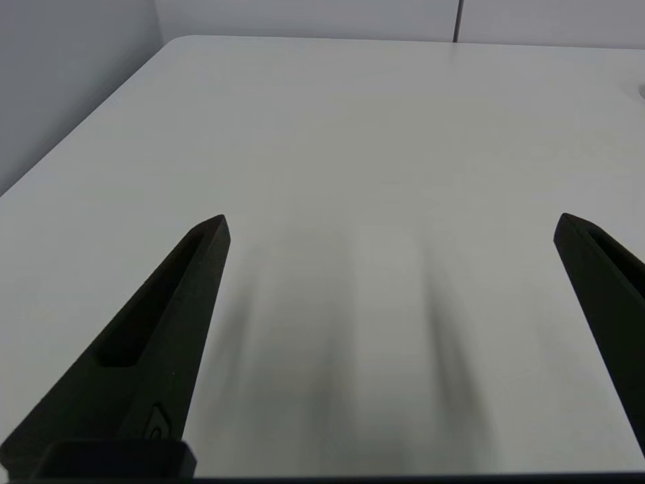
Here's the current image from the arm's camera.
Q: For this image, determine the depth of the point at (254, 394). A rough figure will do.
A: About 20 centimeters.
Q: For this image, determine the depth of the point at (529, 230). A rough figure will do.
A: About 27 centimeters.
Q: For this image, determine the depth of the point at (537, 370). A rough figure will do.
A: About 20 centimeters.
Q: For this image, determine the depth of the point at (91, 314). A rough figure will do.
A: About 24 centimeters.
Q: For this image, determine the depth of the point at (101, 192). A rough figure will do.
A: About 32 centimeters.
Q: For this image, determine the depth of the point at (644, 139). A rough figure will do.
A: About 36 centimeters.
